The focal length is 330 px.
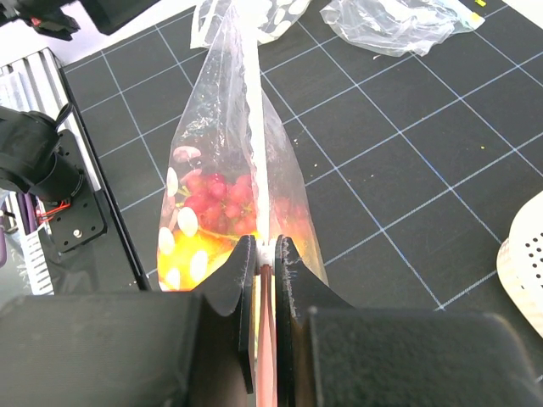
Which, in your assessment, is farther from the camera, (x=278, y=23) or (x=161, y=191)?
(x=278, y=23)

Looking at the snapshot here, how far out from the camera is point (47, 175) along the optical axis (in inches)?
16.24

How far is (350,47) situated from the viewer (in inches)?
21.11

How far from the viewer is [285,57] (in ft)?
1.778

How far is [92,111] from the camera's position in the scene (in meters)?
0.541

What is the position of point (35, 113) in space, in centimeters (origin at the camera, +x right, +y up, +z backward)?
(-27.7, 10.5, -38.3)

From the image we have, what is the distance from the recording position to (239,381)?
7.7 cm

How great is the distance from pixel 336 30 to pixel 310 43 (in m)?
0.045

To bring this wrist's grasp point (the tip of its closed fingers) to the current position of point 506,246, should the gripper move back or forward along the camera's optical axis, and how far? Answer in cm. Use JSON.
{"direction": "forward", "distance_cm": 19.7}

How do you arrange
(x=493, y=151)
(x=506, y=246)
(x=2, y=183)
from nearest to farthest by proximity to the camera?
(x=506, y=246) < (x=2, y=183) < (x=493, y=151)

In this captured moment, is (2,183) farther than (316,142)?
No

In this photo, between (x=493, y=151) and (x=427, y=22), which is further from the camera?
(x=427, y=22)

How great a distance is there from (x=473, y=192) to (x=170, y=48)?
0.531 m

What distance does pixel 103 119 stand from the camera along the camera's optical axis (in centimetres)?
53.3

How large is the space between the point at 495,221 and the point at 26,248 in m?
0.617

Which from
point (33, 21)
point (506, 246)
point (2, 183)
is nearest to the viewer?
point (33, 21)

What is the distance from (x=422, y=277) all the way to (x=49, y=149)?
46.5 cm

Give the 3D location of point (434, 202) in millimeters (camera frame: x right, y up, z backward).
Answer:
(207, 1, -423)

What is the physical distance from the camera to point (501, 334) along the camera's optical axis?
1.26 inches

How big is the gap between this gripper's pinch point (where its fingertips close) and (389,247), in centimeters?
29.9

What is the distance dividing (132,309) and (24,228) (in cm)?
55.2

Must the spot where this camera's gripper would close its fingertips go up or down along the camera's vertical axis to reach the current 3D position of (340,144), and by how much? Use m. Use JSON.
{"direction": "up", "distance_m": 0.101}

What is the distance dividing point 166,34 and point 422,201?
1.693ft

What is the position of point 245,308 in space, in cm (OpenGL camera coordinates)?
(-0.7, -2.6, -8.3)

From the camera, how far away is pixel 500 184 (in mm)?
424

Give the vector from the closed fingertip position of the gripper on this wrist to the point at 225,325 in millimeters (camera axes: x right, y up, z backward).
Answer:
(-5, -1, 98)

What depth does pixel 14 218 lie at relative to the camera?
18.69 inches
